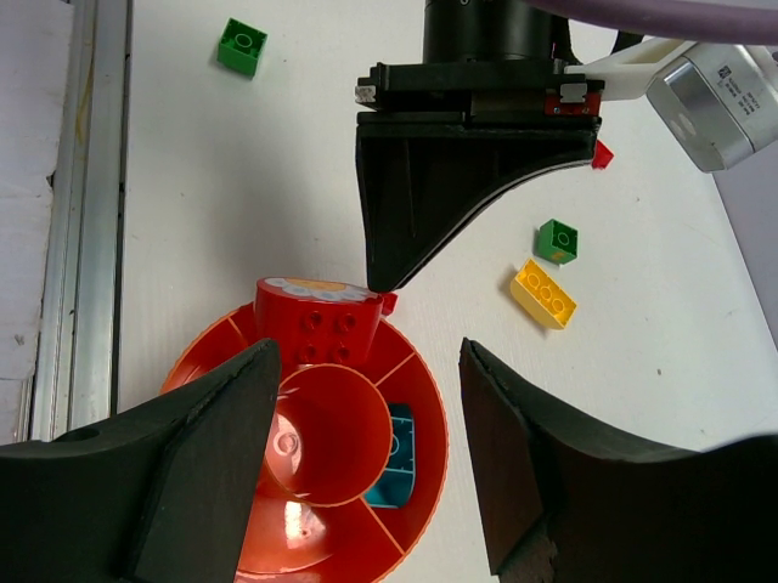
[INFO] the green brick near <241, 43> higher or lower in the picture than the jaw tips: higher
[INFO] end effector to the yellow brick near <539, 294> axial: 18.9 cm
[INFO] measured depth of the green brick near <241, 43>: 39.2 cm
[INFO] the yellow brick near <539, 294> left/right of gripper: right
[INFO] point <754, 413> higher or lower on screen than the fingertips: lower
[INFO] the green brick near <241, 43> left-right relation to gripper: left
